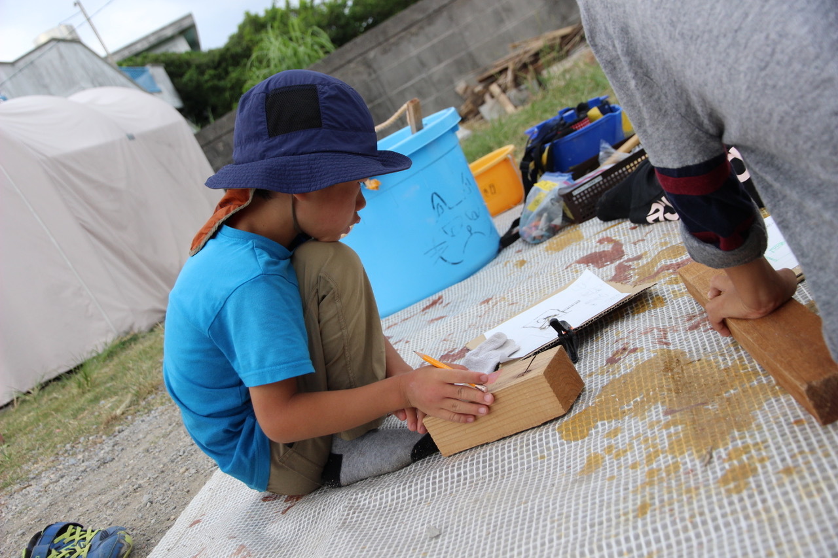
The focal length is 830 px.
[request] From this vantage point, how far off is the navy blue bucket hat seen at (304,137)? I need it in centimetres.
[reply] 128.1 cm
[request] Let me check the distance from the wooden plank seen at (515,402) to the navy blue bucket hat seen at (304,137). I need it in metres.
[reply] 0.522 m
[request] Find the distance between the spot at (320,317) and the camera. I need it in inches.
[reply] 54.6 in
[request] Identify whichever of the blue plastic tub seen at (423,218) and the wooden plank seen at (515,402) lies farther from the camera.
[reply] The blue plastic tub
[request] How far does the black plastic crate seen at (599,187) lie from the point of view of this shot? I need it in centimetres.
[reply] 208.6 cm
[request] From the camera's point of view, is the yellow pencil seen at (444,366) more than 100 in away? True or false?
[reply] False
